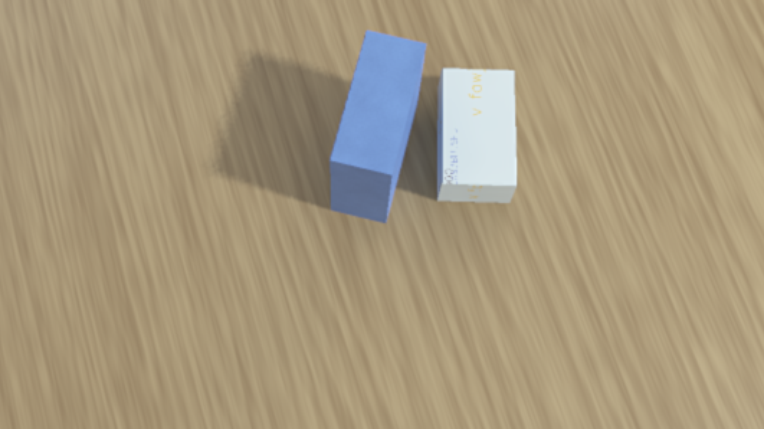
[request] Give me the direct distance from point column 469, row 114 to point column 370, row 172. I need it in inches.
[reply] 3.7 inches.
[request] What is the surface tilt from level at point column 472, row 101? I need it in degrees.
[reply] 0 degrees.
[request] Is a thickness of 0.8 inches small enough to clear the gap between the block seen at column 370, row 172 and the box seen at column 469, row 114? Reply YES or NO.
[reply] NO.
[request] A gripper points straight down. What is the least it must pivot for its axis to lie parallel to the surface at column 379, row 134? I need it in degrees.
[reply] 90 degrees.
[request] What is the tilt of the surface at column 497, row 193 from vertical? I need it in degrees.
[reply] 0 degrees.
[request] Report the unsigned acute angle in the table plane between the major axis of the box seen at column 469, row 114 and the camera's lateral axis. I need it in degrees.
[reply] 89 degrees.
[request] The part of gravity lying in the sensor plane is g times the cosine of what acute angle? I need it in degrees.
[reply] 69 degrees.
